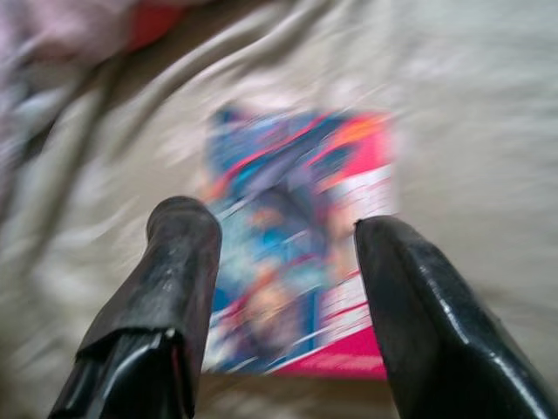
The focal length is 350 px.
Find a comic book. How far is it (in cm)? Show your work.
Location: (297, 176)
Opposite edges: (292, 374), (302, 113)
Apparent span = sqrt((302 - 292)^2 + (374 - 113)^2) = 261 px
True span ≈ 20.9 cm
Distance = focal length * true span / apparent span = 350 * 20.9 / 261 = 28.0 cm
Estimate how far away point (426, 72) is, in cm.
33.5
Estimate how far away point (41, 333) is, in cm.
25.0
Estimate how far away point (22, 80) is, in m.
0.276
